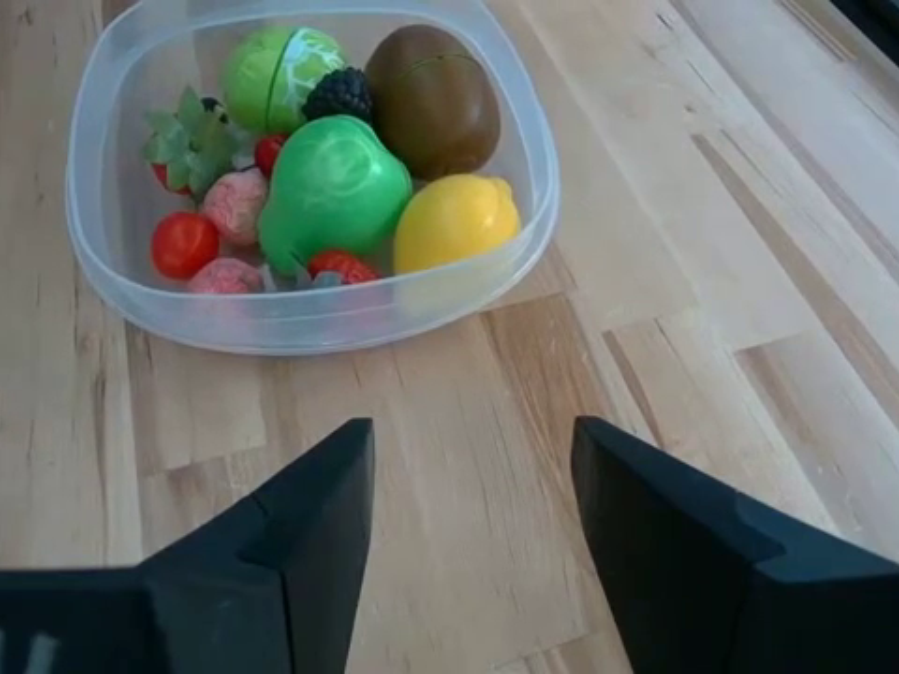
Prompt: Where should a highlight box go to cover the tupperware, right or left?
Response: left

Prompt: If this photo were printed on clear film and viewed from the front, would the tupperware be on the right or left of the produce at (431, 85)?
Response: left

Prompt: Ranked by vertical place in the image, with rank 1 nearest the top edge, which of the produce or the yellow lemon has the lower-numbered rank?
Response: the produce

